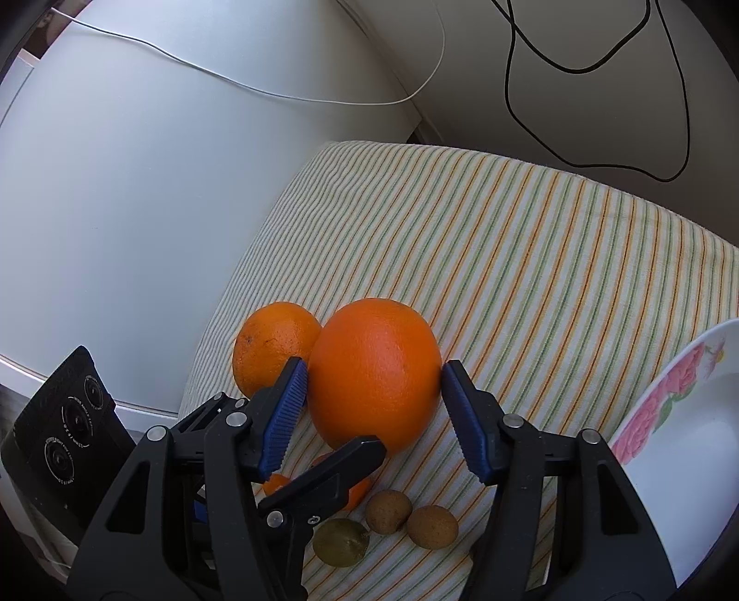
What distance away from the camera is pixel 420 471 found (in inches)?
4.75

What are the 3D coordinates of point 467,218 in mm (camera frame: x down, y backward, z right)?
(-43, -157, 57)

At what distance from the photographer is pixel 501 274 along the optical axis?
0.14 m

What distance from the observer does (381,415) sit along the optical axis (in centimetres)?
10.3

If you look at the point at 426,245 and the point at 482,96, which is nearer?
the point at 426,245

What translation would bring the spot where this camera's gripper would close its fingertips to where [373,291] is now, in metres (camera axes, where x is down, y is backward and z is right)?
(-0.037, -0.049, 0.000)

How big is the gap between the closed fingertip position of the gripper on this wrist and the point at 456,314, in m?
0.05

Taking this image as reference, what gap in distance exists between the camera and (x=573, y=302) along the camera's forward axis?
10.9 centimetres

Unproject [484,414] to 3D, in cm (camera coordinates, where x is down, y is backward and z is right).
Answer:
(3.8, -7.8, 3.5)

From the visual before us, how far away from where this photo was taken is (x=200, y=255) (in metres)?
0.27

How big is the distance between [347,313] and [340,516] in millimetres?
130

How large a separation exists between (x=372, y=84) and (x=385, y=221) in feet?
0.90

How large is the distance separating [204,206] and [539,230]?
298 millimetres

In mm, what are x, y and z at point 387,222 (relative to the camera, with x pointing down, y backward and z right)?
(-49, -192, 11)

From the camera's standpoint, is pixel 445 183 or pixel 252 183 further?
pixel 252 183

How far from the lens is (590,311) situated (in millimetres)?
103

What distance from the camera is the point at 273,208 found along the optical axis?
0.985 ft

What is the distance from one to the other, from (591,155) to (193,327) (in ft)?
1.77

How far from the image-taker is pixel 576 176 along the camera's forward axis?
12.5cm

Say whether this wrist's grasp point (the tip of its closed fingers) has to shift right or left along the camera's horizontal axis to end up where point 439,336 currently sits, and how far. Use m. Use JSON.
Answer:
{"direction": "right", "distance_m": 0.034}

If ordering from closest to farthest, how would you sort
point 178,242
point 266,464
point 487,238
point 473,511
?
1. point 266,464
2. point 473,511
3. point 487,238
4. point 178,242

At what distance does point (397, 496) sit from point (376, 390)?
0.07 meters

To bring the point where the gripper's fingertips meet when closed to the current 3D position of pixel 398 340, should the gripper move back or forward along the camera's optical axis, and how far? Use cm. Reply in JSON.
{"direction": "back", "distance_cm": 1.8}

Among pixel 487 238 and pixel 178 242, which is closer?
pixel 487 238

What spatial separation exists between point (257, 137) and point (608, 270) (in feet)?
1.08

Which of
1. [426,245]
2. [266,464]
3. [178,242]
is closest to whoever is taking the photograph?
[266,464]

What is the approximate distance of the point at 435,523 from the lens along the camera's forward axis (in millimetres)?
99
